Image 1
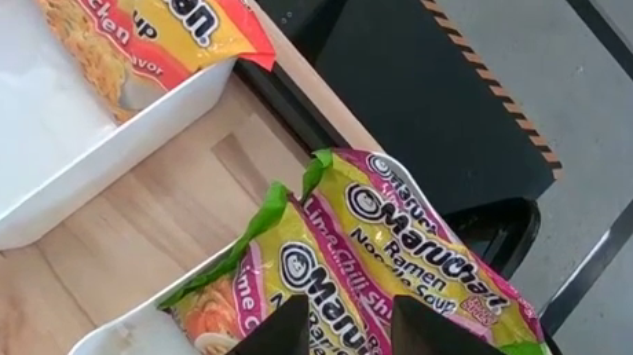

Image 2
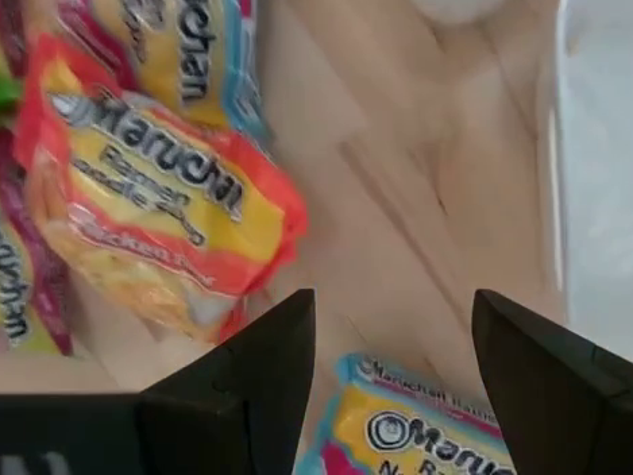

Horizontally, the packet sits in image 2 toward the left.
